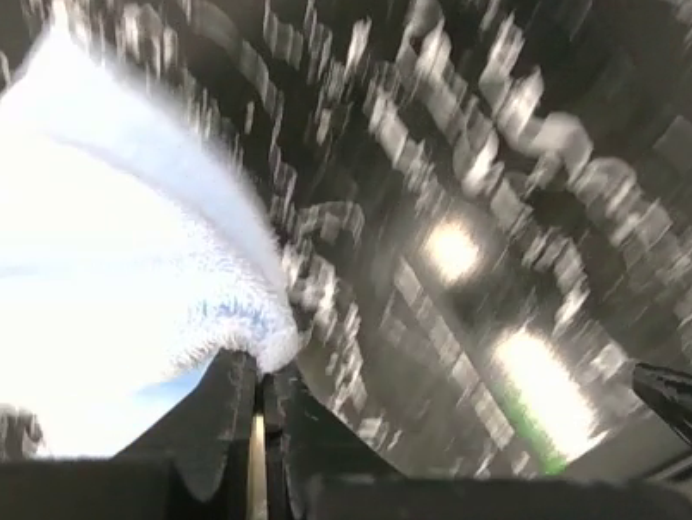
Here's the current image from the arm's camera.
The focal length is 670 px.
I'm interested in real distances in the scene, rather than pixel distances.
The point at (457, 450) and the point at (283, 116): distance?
236 millimetres
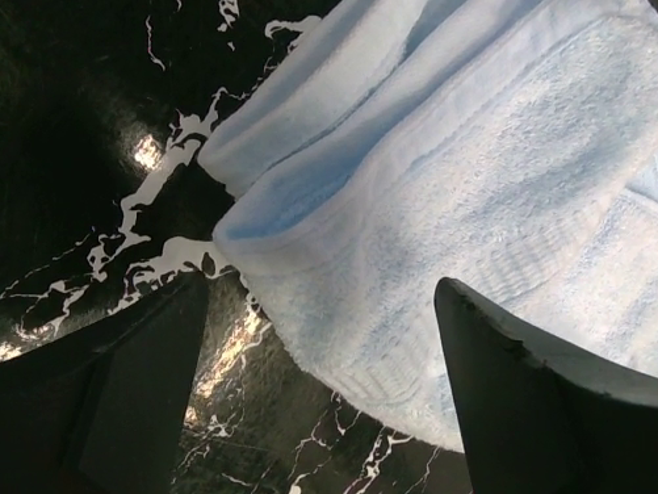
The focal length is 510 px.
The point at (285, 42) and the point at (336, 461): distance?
176 millimetres
